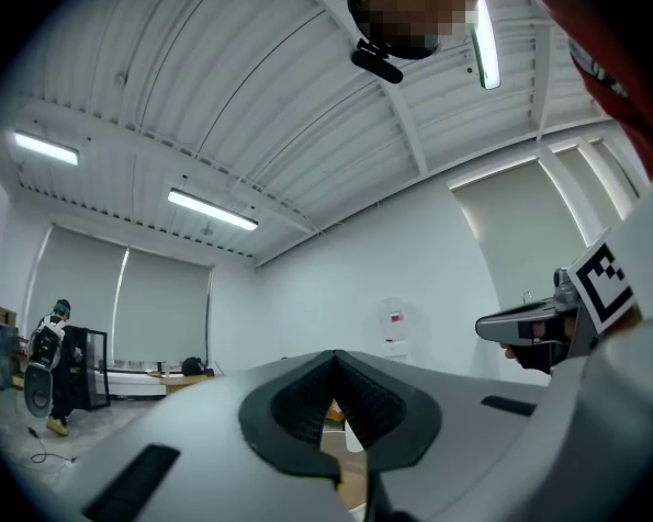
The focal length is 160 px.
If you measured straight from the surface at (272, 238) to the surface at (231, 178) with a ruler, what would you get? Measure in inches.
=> From the surface at (272, 238) to the surface at (231, 178) it is 60.4 in.
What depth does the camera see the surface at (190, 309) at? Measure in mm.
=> The depth of the surface at (190, 309) is 2574 mm.
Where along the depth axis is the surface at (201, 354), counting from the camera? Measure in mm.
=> From the lens, the surface at (201, 354) is about 2446 mm away.
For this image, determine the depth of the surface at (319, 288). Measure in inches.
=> Along the camera's viewing axis, the surface at (319, 288) is 105.3 in out.
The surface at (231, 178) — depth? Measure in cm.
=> The depth of the surface at (231, 178) is 177.3 cm.
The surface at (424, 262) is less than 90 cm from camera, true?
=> No.
